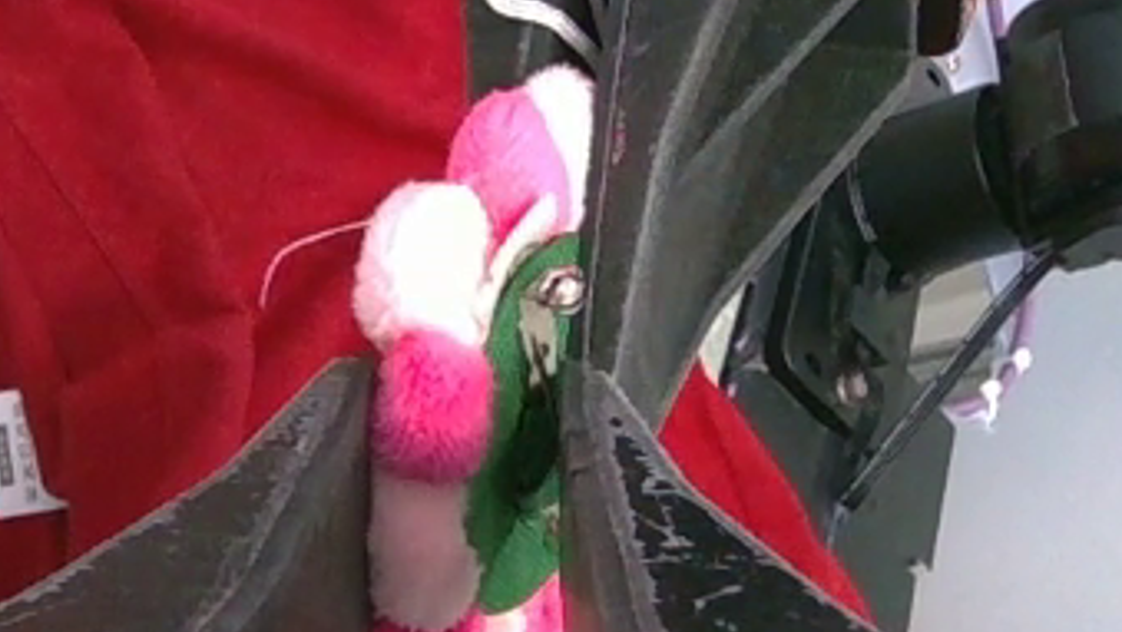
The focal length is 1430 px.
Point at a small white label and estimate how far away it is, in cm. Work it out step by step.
Pixel: (21, 497)
Edges: (13, 393), (29, 514)
Size in pixels = sqrt((29 - 13)^2 + (514 - 393)^2) = 122 px
True size ≈ 2.5 cm
Distance from the camera = focal length * true size / size in pixels = 1430 * 2.5 / 122 = 29.3 cm
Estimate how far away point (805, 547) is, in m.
0.463
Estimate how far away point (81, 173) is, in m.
0.311
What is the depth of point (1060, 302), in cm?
67.5
